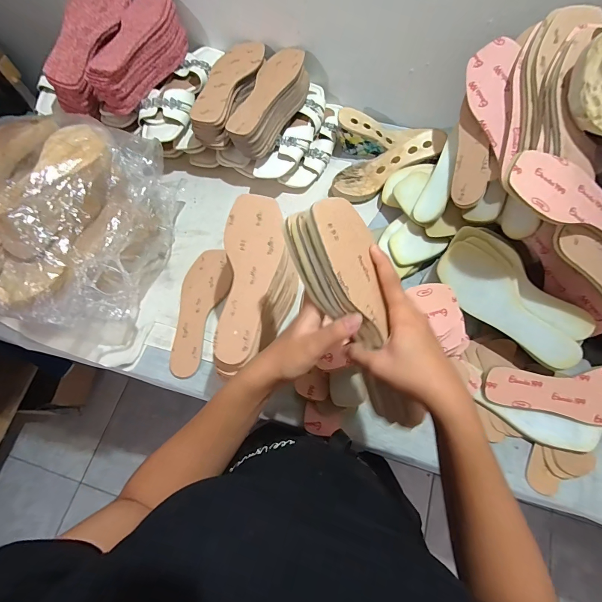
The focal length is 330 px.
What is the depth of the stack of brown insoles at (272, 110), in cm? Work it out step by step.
Opposite edges: (303, 51), (240, 152)
Actual size ≈ 23.4 cm
Apparent size = √((303 - 240)² + (152 - 51)²) = 119 px
Distance = focal length · actual size / apparent size = 330 · 23.4 / 119 = 64.9 cm
